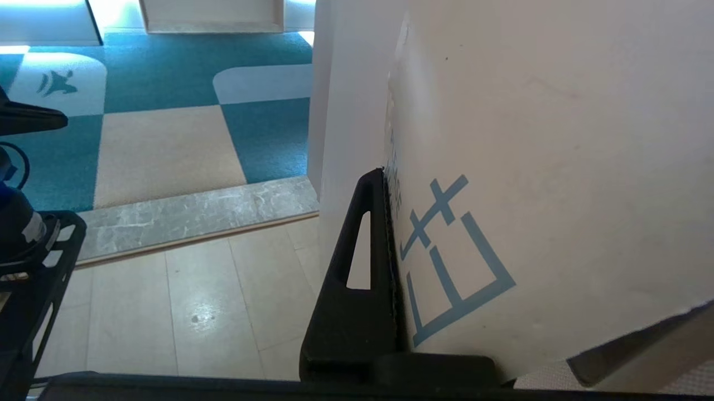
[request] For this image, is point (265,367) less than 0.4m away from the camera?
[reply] nope
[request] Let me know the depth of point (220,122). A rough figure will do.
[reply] I'd estimate 1.8m.
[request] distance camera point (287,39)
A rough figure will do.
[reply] It's about 2.7m away.
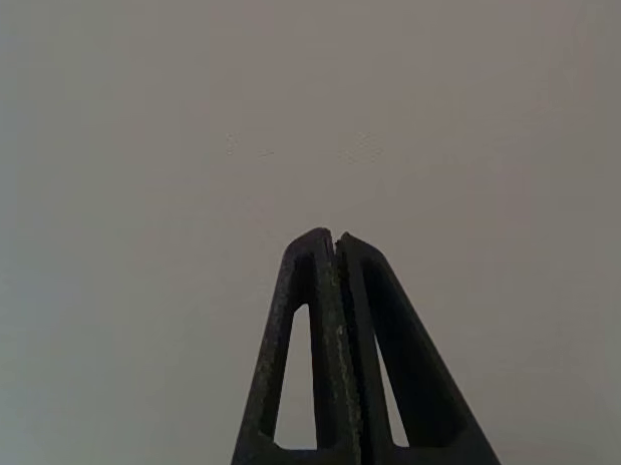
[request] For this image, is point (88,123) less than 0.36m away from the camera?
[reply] nope
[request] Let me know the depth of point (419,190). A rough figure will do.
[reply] I'd estimate 0.5m.
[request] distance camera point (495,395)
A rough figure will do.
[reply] It's about 0.7m away.
